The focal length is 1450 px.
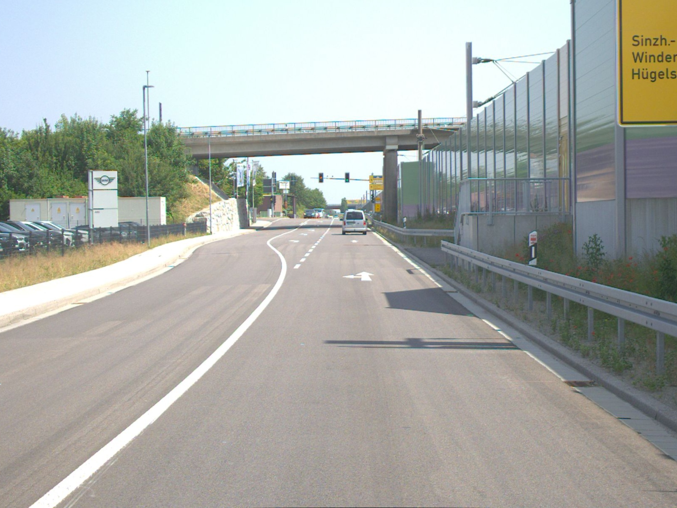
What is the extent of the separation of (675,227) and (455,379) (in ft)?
34.8

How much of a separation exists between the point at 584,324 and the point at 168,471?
11631mm

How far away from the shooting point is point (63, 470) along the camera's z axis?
9.27m

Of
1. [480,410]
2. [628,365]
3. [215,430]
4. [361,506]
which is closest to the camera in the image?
[361,506]

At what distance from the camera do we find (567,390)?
13910 millimetres

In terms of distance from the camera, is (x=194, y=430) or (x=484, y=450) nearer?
(x=484, y=450)

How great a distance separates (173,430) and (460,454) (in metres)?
2.36

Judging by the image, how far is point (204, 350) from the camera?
17837 millimetres

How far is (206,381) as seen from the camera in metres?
14.4

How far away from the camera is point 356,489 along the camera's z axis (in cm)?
870

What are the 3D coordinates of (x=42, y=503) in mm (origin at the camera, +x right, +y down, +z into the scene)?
(-1688, 1410, 8288)

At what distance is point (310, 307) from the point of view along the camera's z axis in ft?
85.2

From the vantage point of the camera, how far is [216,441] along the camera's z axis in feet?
34.7

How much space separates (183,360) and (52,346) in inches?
124

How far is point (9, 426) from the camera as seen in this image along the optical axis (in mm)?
11561

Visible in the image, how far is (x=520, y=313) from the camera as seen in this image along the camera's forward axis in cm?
2376

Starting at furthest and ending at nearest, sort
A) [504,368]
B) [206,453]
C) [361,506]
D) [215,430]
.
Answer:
[504,368] → [215,430] → [206,453] → [361,506]

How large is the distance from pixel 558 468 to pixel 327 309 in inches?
621

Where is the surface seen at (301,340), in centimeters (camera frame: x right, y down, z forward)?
(-49, 114, 1923)

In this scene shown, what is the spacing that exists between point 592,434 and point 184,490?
3.69m

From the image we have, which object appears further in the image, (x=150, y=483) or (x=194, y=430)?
(x=194, y=430)

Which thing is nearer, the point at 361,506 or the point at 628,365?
the point at 361,506

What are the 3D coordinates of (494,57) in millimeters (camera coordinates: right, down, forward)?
(7717, -9643, 71710)
